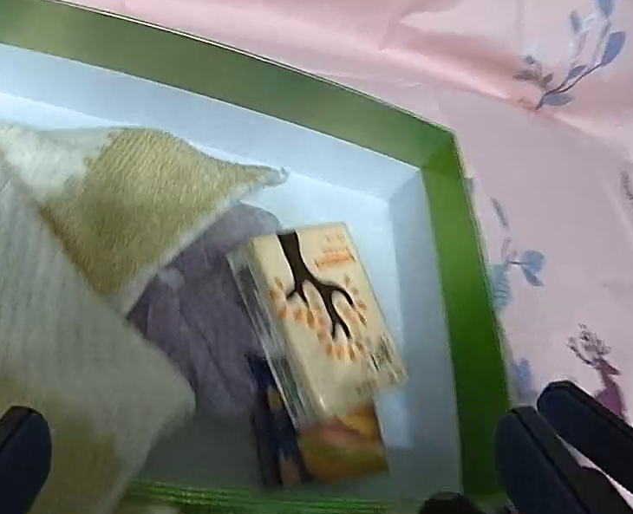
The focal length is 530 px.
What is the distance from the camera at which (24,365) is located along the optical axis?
0.419 feet

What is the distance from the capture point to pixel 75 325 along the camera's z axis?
146 millimetres

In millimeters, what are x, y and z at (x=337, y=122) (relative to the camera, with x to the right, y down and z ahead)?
(12, -72, 282)

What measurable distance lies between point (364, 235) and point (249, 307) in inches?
5.24

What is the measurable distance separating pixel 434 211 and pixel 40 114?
0.222m

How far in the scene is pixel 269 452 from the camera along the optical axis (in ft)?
0.666

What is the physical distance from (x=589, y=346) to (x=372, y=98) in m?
0.251

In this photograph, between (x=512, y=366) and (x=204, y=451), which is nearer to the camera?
(x=204, y=451)

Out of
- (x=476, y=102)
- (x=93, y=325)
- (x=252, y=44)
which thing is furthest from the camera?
(x=476, y=102)

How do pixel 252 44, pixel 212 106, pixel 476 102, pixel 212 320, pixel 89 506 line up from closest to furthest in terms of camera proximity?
pixel 89 506, pixel 212 320, pixel 212 106, pixel 252 44, pixel 476 102

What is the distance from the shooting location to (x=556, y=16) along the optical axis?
0.480 metres

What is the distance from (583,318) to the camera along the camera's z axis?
37.9 centimetres

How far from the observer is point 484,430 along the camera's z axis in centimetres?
21.1

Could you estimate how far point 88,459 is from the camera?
0.395 feet

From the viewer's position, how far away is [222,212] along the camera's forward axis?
0.202 meters

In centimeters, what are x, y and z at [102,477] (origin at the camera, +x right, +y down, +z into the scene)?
(-5.4, 5.7, 12.1)

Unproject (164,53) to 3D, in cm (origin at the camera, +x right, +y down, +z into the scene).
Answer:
(-7.2, -9.9, 23.7)

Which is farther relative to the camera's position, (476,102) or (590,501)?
(476,102)

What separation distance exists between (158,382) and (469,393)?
0.142 m

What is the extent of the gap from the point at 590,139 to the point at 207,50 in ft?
1.736

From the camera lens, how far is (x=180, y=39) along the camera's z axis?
23.1cm

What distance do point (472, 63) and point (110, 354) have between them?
472mm

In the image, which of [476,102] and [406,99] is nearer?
[406,99]
